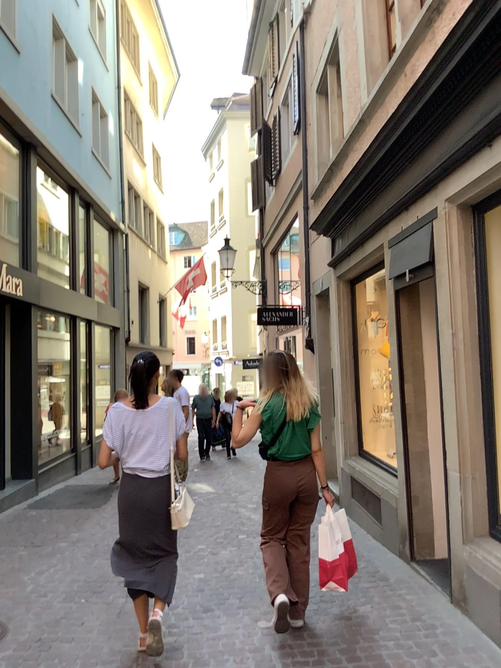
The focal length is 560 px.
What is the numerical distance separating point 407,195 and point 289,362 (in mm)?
1545

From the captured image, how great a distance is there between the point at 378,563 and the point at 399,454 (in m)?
0.87

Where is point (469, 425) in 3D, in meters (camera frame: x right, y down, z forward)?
(1.30, 0.56, 3.31)

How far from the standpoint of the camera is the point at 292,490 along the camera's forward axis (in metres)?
3.31

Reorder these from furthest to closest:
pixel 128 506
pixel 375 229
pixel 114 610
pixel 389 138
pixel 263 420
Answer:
pixel 375 229 → pixel 389 138 → pixel 114 610 → pixel 263 420 → pixel 128 506

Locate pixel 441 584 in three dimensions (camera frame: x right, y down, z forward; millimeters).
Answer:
(1307, 1742, 3838)

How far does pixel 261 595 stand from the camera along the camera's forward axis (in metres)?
3.81

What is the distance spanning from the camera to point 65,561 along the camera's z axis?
468 cm

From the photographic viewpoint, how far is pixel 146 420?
3088 millimetres

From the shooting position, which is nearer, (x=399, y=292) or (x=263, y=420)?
(x=263, y=420)

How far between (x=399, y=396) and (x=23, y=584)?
3.24 metres

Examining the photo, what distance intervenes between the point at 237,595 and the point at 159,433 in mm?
1488

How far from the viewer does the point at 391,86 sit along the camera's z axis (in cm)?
397

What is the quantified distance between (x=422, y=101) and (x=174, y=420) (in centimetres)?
241

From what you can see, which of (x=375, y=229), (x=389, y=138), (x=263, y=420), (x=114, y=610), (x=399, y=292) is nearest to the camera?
(x=263, y=420)

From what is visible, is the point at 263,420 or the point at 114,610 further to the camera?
the point at 114,610

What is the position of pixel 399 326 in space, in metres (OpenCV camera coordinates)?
(1.20, -0.05, 4.53)

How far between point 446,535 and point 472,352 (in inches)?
55.1

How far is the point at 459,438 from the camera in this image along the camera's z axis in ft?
11.1

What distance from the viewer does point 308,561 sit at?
3389 mm

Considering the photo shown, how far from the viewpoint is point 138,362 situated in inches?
119

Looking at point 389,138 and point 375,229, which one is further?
point 375,229

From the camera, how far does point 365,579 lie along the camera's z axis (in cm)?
404
